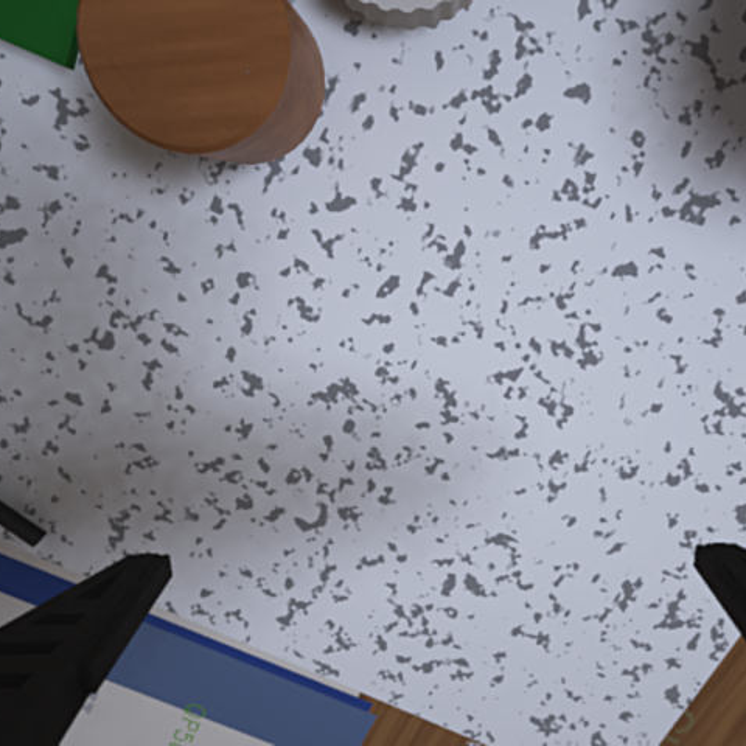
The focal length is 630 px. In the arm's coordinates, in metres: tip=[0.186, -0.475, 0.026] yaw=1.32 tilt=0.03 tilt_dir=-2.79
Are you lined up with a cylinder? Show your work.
Cylinder: pixel (205, 73)
Going straight down, the gripper lands at: (436, 394)
Offset right in the picture ≈ -0.049 m
Offset up in the picture ≈ 0.089 m
Picture right, in the arm's axes = (cos(yaw), sin(yaw)) = (cos(1.32), sin(1.32)) = (0.248, 0.969)
Picture up, in the arm's axes = (-sin(yaw), cos(yaw)) = (-0.969, 0.248)
Move = offset right * picture right + offset up * picture up = -0.049 * (0.248, 0.969) + 0.089 * (-0.969, 0.248) = (-0.098, -0.025) m
New position = tip + move = (0.186, -0.475) + (-0.098, -0.025) = (0.088, -0.500) m
Distance to move = sqrt((-0.098)^2 + (-0.025)^2) = 0.101 m
Lined up (within 0.02 m)? 0.101 >= 0.02, so no
